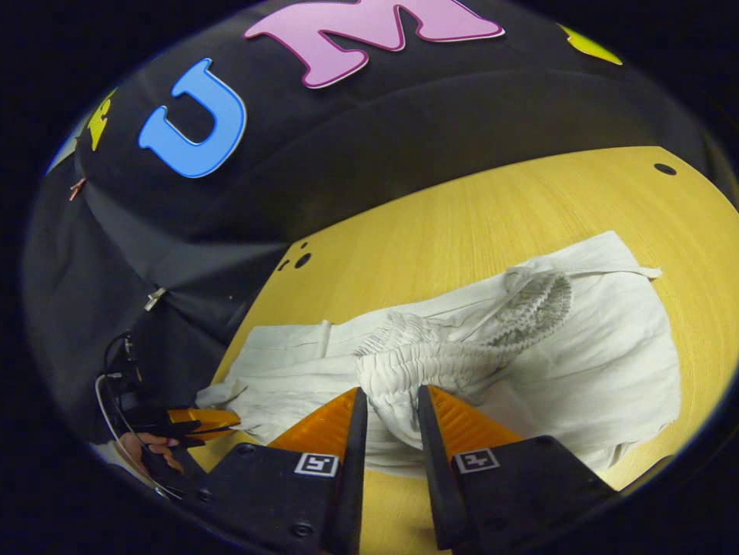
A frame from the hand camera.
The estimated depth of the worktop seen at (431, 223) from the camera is 44.4 cm.
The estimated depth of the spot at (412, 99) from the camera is 35.8 cm.
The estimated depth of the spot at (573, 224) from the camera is 24.9 cm.
